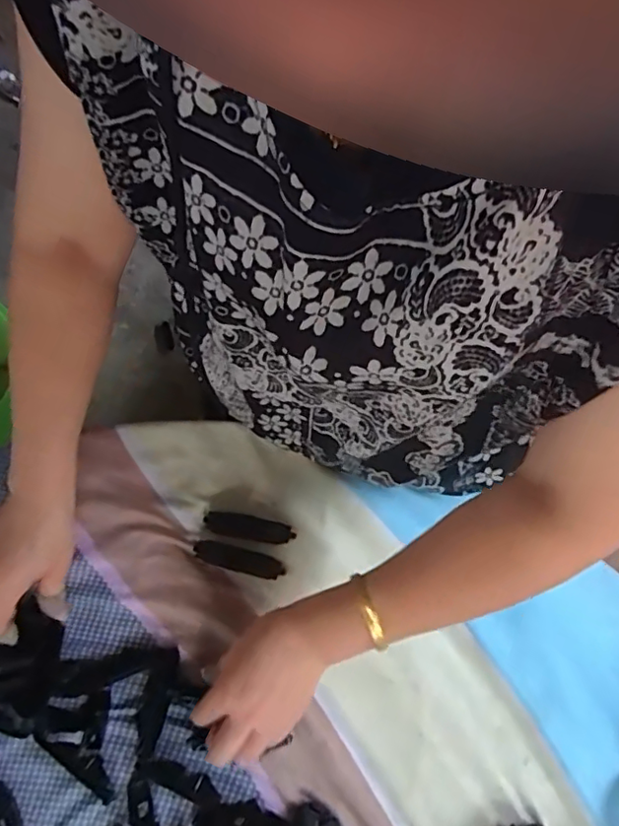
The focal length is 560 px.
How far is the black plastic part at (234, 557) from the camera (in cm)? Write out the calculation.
Edge pixels: (193, 546), (285, 572)
Physical size ≈ 8.5 cm
Size in the image = √((285 - 193)² + (572 - 546)²) = 96 px
Depth = focal length × physical size / size in the image = 560 × 8.5 / 96 = 49.6 cm
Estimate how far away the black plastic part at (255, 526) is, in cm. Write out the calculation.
Edge pixels: (203, 520), (295, 535)
Physical size ≈ 8.5 cm
Size in the image = √((295 - 203)² + (535 - 520)²) = 93 px
Depth = focal length × physical size / size in the image = 560 × 8.5 / 93 = 51.2 cm
